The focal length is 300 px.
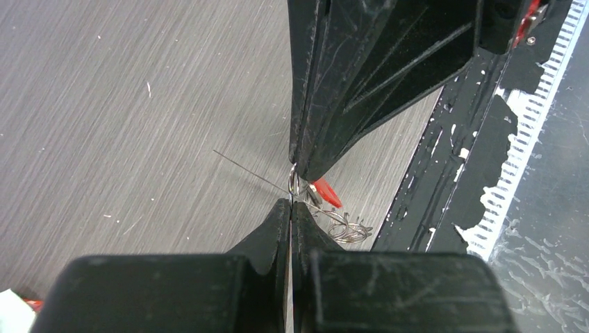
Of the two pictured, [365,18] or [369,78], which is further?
[369,78]

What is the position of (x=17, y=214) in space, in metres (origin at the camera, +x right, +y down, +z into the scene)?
(-0.389, 0.065, 0.418)

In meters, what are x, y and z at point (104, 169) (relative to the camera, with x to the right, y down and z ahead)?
(-0.266, 0.002, 0.418)

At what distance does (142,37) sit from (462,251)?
531 millimetres

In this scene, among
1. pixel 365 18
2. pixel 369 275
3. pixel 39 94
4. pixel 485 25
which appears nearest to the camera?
pixel 369 275

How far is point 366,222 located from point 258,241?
1.013ft

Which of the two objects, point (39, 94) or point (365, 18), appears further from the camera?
point (39, 94)

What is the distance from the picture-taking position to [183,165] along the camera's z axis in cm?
40.9

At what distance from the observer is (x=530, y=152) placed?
0.371 m

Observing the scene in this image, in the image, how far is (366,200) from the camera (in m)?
0.381

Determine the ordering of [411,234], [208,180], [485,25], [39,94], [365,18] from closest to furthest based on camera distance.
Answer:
[365,18] → [485,25] → [411,234] → [208,180] → [39,94]

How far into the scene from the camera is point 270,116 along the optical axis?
0.410 m

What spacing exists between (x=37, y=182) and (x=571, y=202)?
704 millimetres

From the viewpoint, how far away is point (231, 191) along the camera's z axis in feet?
1.304

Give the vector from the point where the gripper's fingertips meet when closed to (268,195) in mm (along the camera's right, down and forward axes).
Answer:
(-31, 17, 243)

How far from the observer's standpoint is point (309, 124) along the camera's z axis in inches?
4.18

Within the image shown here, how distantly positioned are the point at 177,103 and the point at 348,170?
256 mm

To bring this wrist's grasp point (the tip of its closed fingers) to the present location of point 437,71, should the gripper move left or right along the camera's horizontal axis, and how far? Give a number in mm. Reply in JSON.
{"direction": "right", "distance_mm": 57}

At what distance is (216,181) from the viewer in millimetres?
401

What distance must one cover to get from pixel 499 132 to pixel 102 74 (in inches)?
21.96

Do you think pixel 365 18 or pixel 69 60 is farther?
pixel 69 60

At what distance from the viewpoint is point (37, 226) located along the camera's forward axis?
413mm

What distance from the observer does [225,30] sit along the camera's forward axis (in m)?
0.436

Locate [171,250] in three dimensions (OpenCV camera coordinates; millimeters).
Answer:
(-161, 108, 391)

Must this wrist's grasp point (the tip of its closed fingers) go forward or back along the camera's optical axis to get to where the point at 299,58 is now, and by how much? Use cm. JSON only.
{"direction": "back", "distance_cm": 5.2}

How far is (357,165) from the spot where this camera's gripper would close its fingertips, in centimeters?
25.5

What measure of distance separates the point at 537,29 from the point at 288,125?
35.5 centimetres
